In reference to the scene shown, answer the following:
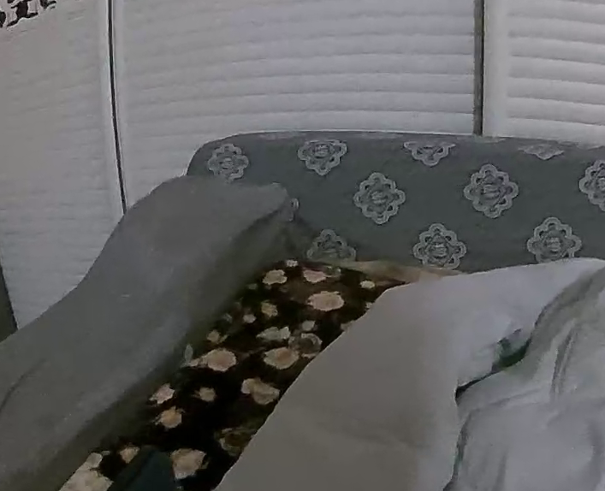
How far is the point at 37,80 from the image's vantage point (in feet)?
4.655

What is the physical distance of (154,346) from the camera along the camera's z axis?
596 millimetres

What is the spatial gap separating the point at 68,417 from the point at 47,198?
126.1 cm

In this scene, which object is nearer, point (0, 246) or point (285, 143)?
point (285, 143)

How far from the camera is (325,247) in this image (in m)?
0.952

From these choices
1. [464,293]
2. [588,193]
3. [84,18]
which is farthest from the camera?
[84,18]

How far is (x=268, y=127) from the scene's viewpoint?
1.242 meters

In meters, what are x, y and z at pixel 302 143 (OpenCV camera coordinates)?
(-0.003, -0.185, 0.954)

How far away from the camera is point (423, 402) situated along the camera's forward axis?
386 millimetres

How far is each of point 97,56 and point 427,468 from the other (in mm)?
1365

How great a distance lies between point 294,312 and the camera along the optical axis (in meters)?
0.721

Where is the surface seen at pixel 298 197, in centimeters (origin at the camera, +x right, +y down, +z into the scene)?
(-0.9, -8.7, 96.1)

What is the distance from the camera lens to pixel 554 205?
80.1cm

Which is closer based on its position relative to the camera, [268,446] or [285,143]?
[268,446]

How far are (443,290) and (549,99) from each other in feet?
2.141

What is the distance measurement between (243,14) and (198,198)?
22.07 inches

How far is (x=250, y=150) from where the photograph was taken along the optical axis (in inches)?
39.18

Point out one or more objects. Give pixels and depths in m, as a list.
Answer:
- pale blue puffy jacket [602, 408]: 0.319 m
- grey cushion [74, 374]: 0.537 m
- grey patterned headboard [560, 194]: 0.797 m
